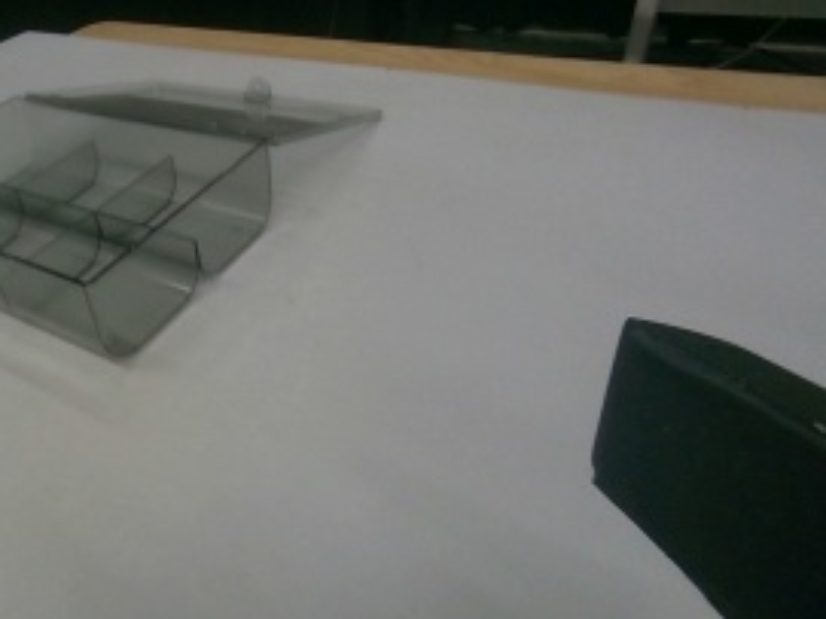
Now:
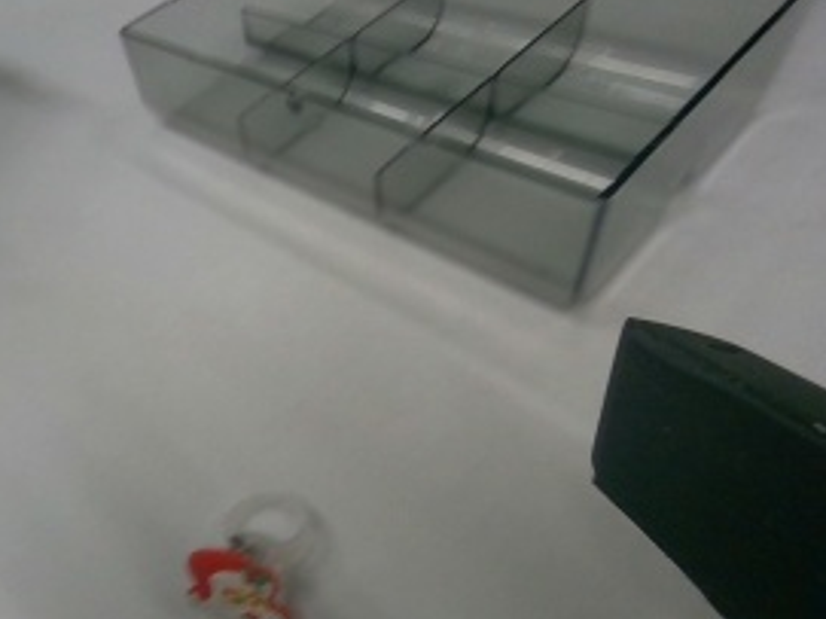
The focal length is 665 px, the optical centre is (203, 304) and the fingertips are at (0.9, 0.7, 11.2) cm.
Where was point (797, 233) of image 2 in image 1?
[265, 301]
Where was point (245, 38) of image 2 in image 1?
out of view
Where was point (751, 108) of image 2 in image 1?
[264, 223]
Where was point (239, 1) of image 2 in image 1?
out of view
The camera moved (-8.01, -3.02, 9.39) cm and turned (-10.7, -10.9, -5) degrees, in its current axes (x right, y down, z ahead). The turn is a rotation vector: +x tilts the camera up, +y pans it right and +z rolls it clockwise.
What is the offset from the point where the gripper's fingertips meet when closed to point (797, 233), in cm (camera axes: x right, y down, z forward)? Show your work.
In image 1: (265, 301)
Lens distortion: small
With the camera's turn undone = (265, 301) rotated by (10.7, 10.9, 5) degrees = (405, 184)
Shift in x = 405 - 797 = -392 px
Pixels from centre = 405 - 203 = 202 px
Depth = (focal length × move right - pixels from centre × move ahead) / shift = (665 × (-8.01) - 202 × 9.39) / (-392) = (-5326.65 - 1896.78) / (-392) = -7223.43 / (-392) = 18.4 cm
Right of the camera ≈ 16.6 cm
Down from the camera ≈ -2.0 cm
From the fingertips = (right, down, depth) - fingertips = (16.6, -2.0, 18.4) - (0.9, 0.7, 11.2) = (15.7, -2.7, 7.2) cm
Would closing now pinch that exact spot? no
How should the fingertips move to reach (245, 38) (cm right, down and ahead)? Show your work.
In image 1: out of view, so can't triangulate
Depth ≈ 29.4 cm
Right of the camera = (x - centre x) × depth / focal length = (245 - 203) × 29.4 / 665 = 1.9 cm
Down from the camera = (y - centre y) × depth / focal length = (38 - 304) × 29.4 / 665 = -11.8 cm
From the fingertips = (right, down, depth) - fingertips = (1.9, -11.8, 29.4) - (0.9, 0.7, 11.2) = (1.0, -12.5, 18.2) cm
Would closing now pinch that exact spot? no
